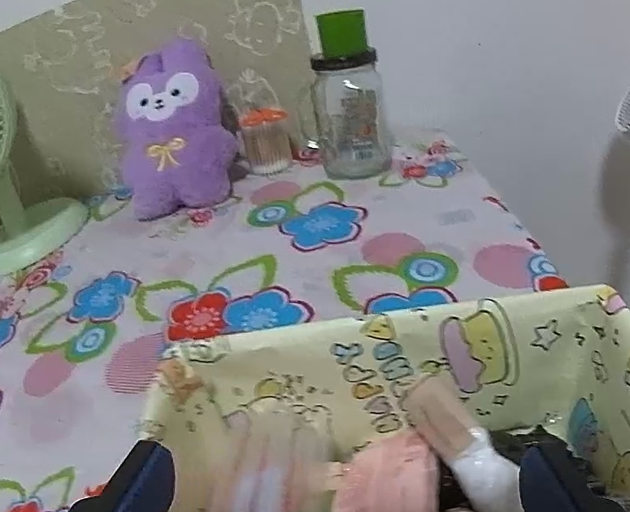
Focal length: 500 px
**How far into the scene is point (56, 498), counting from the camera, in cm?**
approx. 25.6 cm

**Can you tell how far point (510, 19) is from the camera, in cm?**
approx. 60.3 cm

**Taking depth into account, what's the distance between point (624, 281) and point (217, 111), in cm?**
approx. 79.0 cm

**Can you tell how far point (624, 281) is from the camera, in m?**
approx. 0.839 m

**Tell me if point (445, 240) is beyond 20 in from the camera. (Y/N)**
N

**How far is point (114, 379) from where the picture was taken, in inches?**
approx. 13.5 in

